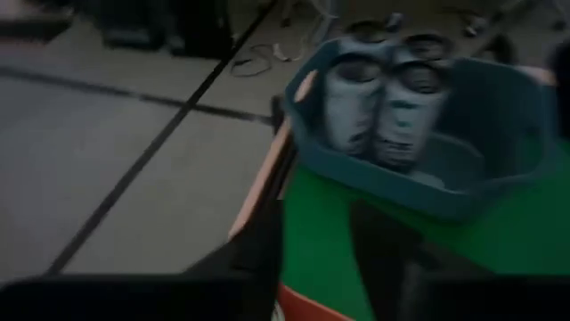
Q: How much farther from the camera is the spot at pixel (156, 52) than the spot at pixel (354, 167)? Use a full sentence.
A: From the viewpoint, the spot at pixel (156, 52) is farther than the spot at pixel (354, 167) by approximately 201 cm.
Q: How much farther from the camera is the spot at pixel (443, 24) than the spot at pixel (264, 125)? Use a full sentence.
A: From the viewpoint, the spot at pixel (443, 24) is farther than the spot at pixel (264, 125) by approximately 46 cm.
Q: How much farther from the camera is the spot at pixel (459, 20) than the spot at pixel (526, 224)? Use a full sentence.
A: From the viewpoint, the spot at pixel (459, 20) is farther than the spot at pixel (526, 224) by approximately 185 cm.
Q: The spot at pixel (502, 211) — depth? Use a full sentence.
A: Looking through the camera, the spot at pixel (502, 211) is about 35 cm away.
Q: What is the Euclidean distance between the spot at pixel (502, 211) and the spot at pixel (264, 125)? Use a full sentence.
A: The straight-line distance between the spot at pixel (502, 211) and the spot at pixel (264, 125) is 143 cm.
Q: how far apart the spot at pixel (526, 224) and the spot at pixel (354, 167)
Use a full sentence.
A: The distance from the spot at pixel (526, 224) to the spot at pixel (354, 167) is 22 cm.
